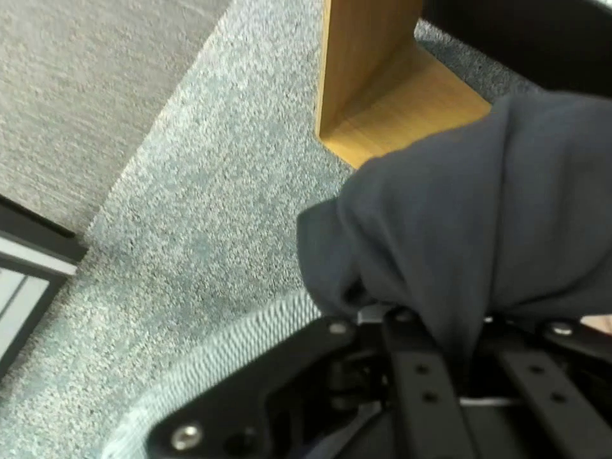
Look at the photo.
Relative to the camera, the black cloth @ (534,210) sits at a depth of 11.2 centimetres.
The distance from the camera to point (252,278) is 94.1 centimetres.
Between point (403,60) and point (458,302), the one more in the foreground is point (458,302).
